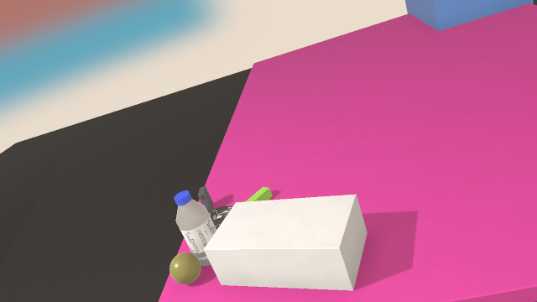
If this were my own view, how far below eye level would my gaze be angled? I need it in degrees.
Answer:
Approximately 24°.
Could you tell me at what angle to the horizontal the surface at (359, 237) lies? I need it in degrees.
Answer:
Approximately 90°.
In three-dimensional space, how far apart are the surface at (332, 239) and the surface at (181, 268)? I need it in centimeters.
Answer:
Approximately 29 cm.
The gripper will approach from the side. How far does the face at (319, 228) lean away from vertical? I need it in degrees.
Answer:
Approximately 90°.
